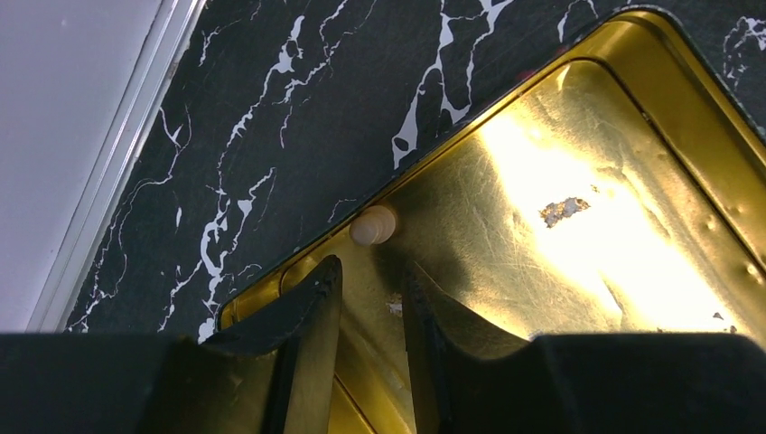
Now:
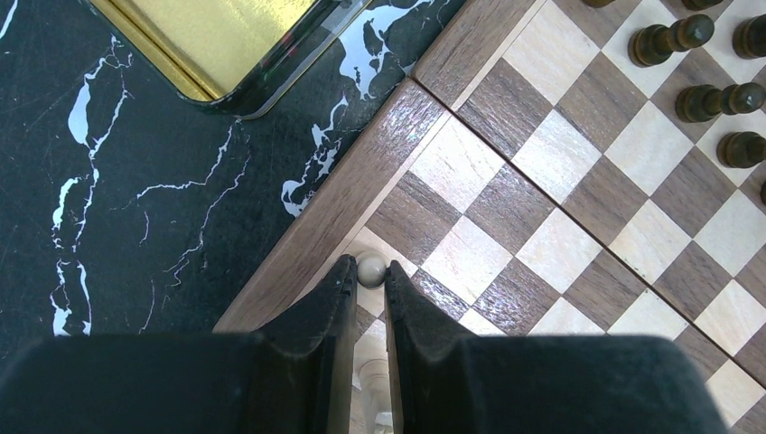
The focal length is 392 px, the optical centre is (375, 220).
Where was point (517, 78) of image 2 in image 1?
out of view
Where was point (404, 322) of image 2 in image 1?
on the gripper
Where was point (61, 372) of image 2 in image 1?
on the gripper
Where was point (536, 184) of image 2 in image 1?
out of view
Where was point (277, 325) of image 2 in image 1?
on the gripper
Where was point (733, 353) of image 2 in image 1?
out of view
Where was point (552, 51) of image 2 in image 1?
out of view
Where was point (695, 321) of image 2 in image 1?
out of view
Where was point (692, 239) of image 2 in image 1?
out of view
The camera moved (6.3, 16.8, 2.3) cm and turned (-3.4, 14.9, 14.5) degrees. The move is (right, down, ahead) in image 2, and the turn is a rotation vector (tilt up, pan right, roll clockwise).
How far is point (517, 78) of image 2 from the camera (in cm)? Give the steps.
Match in image 1: out of view, so can't triangulate
Depth ≈ 15.4 cm
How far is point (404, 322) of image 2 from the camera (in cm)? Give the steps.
Match in image 1: it moves with the camera, so can't triangulate
Depth ≈ 8.5 cm
